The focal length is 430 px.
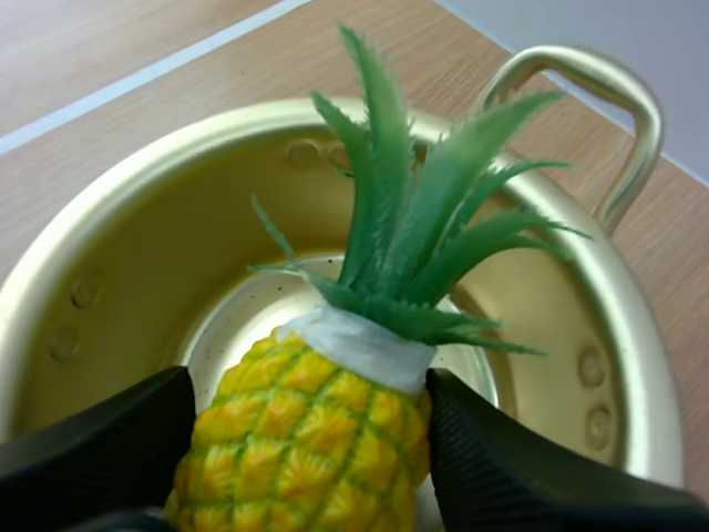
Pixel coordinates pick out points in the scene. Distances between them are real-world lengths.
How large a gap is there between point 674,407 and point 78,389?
15.1 cm

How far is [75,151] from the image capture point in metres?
0.224

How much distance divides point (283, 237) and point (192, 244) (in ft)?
0.111

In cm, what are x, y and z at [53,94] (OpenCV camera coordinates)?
(-17.3, -10.0, 24.2)

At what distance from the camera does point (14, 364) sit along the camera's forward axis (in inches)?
4.08

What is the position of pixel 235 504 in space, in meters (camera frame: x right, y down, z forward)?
(-0.022, 0.043, 0.079)

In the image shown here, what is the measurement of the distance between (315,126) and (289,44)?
0.154 metres

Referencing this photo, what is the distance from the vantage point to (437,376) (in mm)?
108

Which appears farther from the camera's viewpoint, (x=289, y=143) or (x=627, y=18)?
(x=627, y=18)

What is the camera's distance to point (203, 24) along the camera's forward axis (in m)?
0.270

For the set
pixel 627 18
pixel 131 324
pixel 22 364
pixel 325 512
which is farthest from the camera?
pixel 627 18

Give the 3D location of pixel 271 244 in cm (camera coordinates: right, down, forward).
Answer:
(-3.5, -1.1, 17.5)

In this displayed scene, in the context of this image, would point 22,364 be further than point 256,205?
No

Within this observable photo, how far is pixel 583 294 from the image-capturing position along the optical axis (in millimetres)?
113

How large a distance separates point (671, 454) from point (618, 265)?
0.045m

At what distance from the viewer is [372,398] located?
3.51 inches

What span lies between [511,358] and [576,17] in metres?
0.194

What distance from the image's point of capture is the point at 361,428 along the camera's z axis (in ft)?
0.275

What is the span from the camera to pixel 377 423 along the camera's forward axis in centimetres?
8.6

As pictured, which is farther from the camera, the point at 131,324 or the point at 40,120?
the point at 40,120

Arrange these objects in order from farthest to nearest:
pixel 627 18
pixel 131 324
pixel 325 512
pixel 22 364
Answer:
pixel 627 18
pixel 131 324
pixel 22 364
pixel 325 512

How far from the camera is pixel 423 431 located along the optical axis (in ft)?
0.324

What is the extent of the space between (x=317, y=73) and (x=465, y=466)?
231 millimetres
